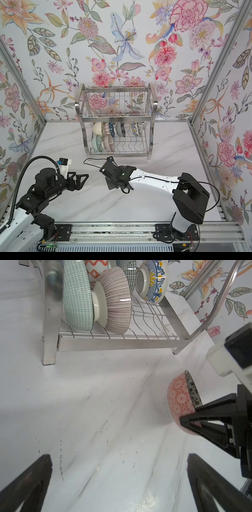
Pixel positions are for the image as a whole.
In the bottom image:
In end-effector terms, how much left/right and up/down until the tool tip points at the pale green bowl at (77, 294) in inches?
Left by 2.3 inches, up by 4.0 inches
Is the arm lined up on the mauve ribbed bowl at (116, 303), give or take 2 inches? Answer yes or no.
No
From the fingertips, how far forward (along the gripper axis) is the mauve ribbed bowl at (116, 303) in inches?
Around 8.6 inches
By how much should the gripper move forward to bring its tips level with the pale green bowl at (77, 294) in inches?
Around 6.9 inches
